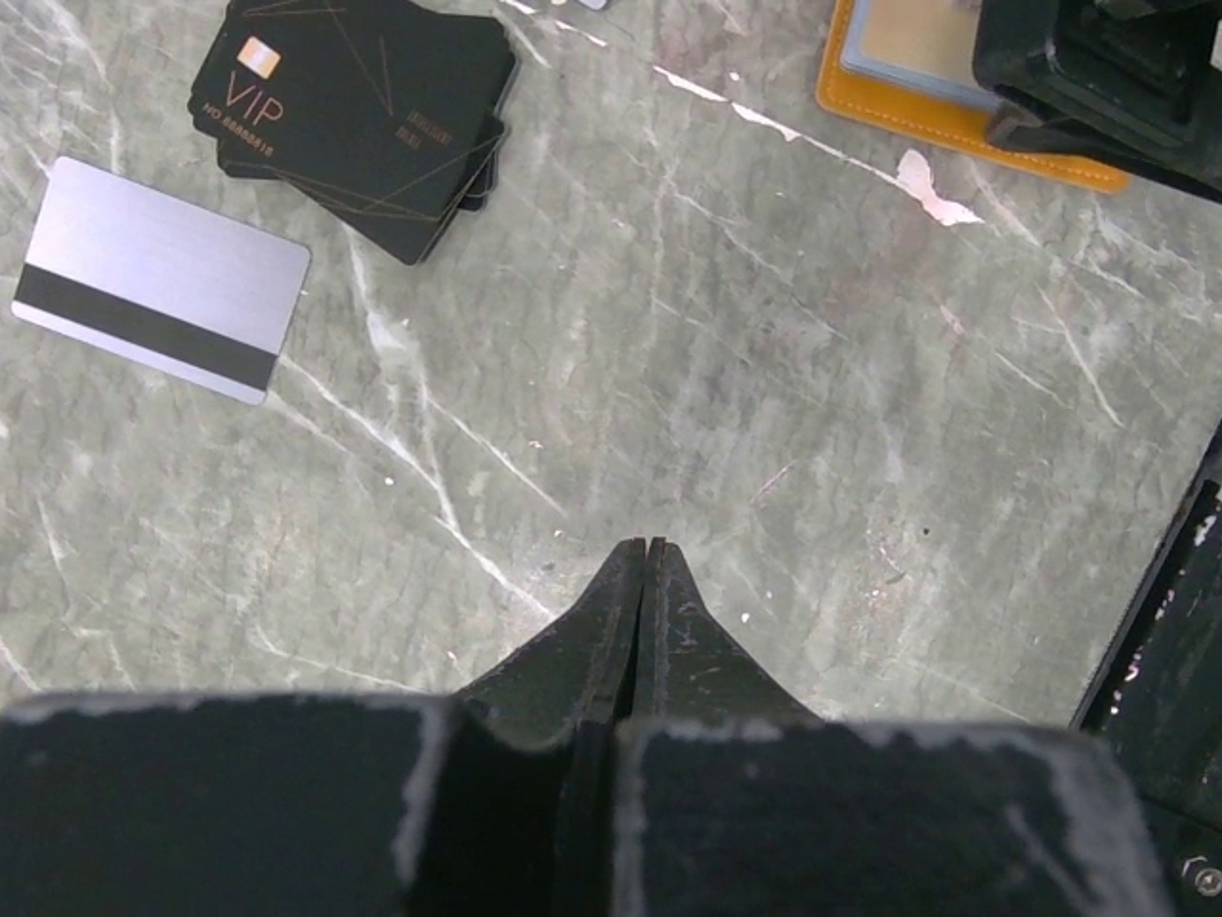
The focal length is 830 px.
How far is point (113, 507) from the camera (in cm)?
27.1
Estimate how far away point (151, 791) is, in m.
0.031
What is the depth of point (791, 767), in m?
0.032
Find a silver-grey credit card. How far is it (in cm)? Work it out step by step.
Pixel: (161, 281)
Opposite edges: (33, 233), (285, 328)
Size in the image = √((285 - 33)² + (328 - 233)²) = 269 px
Physical size ≈ 8.6 cm
Depth = focal length · physical size / size in the image = 830 · 8.6 / 269 = 26.5 cm
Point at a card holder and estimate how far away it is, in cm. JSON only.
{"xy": [863, 100], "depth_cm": 25.4}
